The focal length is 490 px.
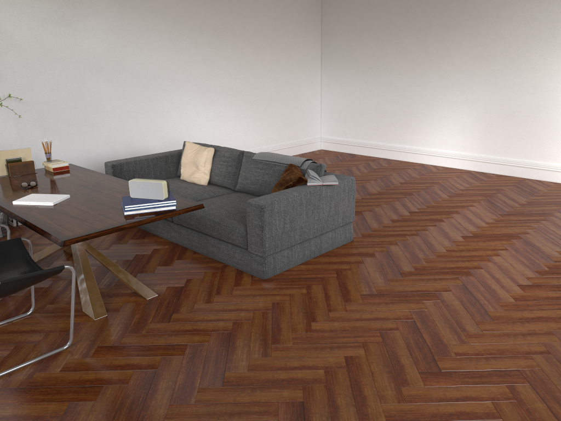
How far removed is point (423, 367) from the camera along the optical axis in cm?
283

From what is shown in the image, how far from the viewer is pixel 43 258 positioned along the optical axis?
4.21m

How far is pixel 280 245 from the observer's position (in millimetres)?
4050

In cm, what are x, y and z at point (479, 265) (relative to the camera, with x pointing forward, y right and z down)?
(418, 171, 38)

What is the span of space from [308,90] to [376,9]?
181cm

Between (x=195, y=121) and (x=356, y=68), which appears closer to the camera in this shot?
(x=195, y=121)

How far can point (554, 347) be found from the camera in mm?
2994

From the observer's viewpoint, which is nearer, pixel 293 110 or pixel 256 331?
pixel 256 331

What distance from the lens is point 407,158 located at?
27.4ft

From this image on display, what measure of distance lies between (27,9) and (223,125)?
314 cm

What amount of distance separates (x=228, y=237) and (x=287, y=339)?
131cm

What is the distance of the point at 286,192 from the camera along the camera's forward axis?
409 centimetres

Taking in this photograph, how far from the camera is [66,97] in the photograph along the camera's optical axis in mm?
5985

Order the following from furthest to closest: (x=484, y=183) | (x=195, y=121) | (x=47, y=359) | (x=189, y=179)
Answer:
(x=195, y=121), (x=484, y=183), (x=189, y=179), (x=47, y=359)

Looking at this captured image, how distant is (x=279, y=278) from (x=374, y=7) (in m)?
5.99

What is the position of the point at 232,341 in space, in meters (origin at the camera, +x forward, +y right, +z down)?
(3.12, -0.31, 0.78)

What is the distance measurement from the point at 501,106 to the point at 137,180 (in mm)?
5784

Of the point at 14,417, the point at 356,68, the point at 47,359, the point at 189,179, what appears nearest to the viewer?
the point at 14,417

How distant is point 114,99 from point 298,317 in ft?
14.6

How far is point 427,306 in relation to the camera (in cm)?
351

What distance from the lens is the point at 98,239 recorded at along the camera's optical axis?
4.97 m

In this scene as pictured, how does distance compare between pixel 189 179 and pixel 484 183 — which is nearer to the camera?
pixel 189 179

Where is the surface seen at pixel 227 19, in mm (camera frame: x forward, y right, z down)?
(7452, -811, -3092)
